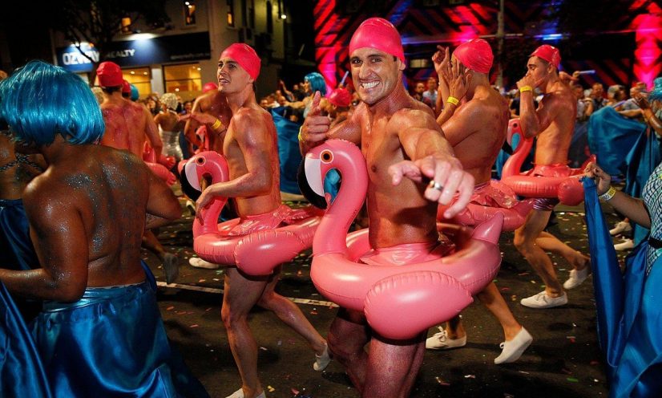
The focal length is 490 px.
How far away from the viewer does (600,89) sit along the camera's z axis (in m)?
11.9

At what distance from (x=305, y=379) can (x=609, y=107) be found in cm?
665

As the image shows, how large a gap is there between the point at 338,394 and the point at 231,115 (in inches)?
101

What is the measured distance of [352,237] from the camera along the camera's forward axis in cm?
265

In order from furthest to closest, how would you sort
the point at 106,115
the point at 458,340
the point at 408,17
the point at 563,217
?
the point at 408,17
the point at 563,217
the point at 106,115
the point at 458,340

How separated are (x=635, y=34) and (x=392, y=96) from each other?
21.4 m

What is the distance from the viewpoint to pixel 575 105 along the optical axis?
4797mm

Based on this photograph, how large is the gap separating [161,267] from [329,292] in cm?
476

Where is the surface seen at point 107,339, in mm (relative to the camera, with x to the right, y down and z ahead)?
(-842, 528, 1839)

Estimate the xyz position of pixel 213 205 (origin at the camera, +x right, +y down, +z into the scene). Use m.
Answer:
(-0.79, 0.04, 3.27)

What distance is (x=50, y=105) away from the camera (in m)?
1.75

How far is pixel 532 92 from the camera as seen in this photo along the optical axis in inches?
177

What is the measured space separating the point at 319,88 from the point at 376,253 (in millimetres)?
6252

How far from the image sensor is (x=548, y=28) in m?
20.2

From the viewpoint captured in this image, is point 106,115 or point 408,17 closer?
point 106,115

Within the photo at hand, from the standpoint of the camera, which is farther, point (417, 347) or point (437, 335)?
point (437, 335)

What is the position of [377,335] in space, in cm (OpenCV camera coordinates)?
(21, 61, 219)

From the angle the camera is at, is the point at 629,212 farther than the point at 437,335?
No

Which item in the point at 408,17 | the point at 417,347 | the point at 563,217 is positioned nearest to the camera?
the point at 417,347

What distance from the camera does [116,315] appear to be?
1894 mm

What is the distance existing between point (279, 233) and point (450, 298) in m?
1.29

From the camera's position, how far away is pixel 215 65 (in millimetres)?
22609

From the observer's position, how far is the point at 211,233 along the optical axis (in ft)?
10.4
